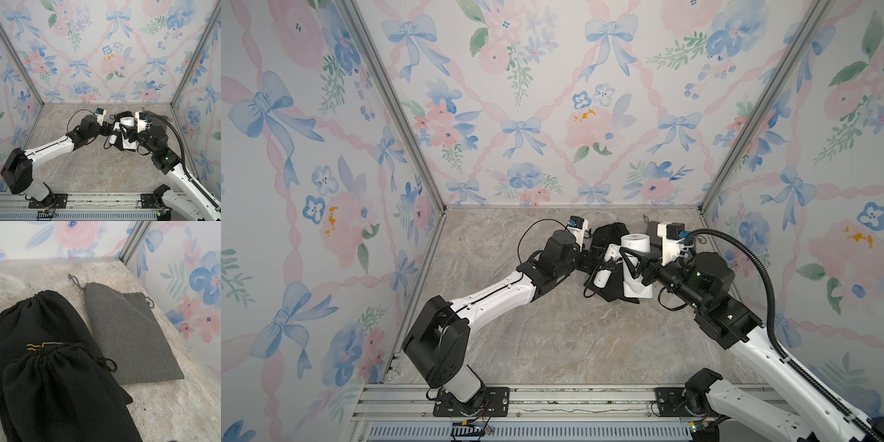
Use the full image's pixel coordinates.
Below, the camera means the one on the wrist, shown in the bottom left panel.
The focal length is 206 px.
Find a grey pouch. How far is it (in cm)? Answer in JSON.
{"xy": [126, 336], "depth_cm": 45.8}
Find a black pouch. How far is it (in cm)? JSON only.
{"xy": [71, 416], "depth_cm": 21.6}
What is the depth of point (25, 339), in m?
0.28
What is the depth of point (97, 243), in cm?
62.0
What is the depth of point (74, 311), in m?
0.33
